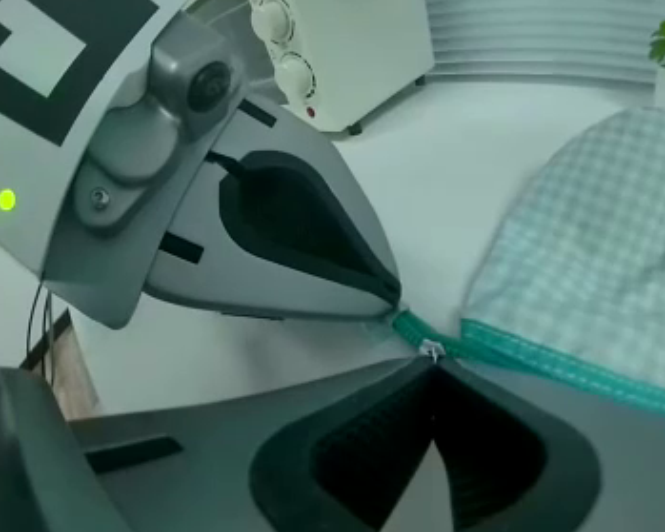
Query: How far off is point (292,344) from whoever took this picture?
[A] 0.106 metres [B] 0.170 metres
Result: [B] 0.170 metres
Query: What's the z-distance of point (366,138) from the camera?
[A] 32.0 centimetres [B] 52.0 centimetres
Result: [A] 32.0 centimetres
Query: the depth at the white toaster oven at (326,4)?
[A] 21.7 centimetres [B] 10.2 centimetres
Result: [A] 21.7 centimetres
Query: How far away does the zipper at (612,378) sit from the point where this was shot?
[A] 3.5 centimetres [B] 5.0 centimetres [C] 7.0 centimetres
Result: [C] 7.0 centimetres
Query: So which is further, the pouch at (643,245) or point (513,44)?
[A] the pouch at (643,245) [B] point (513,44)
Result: [B] point (513,44)
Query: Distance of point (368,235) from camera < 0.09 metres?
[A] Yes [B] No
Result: [B] No
